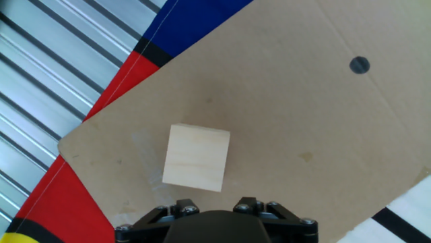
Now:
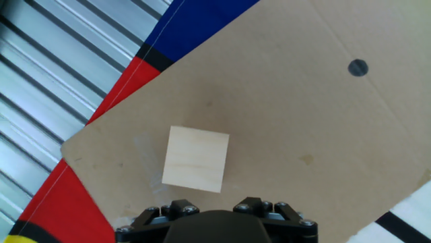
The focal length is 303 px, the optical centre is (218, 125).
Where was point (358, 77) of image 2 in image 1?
[360, 75]
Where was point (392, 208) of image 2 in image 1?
[388, 204]
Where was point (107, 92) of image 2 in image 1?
[104, 88]
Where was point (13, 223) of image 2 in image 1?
[10, 220]
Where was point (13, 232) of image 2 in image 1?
[10, 230]
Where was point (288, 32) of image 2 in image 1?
[290, 28]
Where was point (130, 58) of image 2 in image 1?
[128, 52]
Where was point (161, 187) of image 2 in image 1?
[161, 185]
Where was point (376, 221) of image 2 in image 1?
[373, 217]
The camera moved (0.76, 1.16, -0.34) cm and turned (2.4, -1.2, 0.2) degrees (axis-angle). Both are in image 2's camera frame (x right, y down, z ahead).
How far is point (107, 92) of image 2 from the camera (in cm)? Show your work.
Match in image 1: (104, 88)
Lens distortion: small
With the camera's turn undone = (104, 88) rotated by (-2.4, 1.2, -0.2) degrees = (112, 101)
Parallax in y = 101 - 92 = 9 px, too small to triangulate
Estimated depth ≈ 37.6 cm
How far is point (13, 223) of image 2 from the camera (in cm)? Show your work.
Match in image 1: (10, 220)
Lens distortion: small
With the camera's turn undone = (10, 220) rotated by (-2.4, 1.2, -0.2) degrees = (17, 233)
Parallax in y = 233 - 223 = 10 px
Pixels from centre = 233 - 125 = 108 px
Depth = (focal length * move down - pixels from centre * move ahead) / parallax = (303 * 1.16 - 108 * (-0.34)) / 10 = (351.48 - (-36.72)) / 10 = 388.2 / 10 = 38.8 cm
